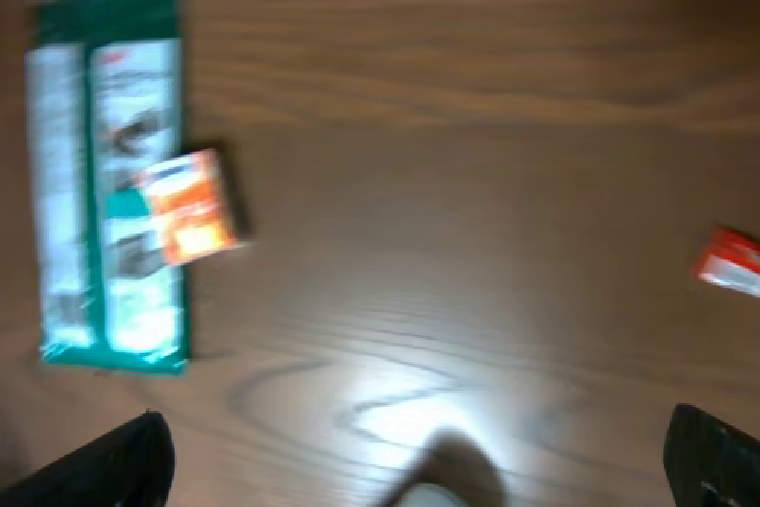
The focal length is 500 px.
Question: Given a maximum jaw aperture of 10 cm, is the orange box near <182, 184> narrow enough to be grasped between the jaws?
Answer: yes

Question: To get the orange box near <182, 184> to the green packet near <104, 58>, which way does it have to go in the frame: down or up?
Answer: up

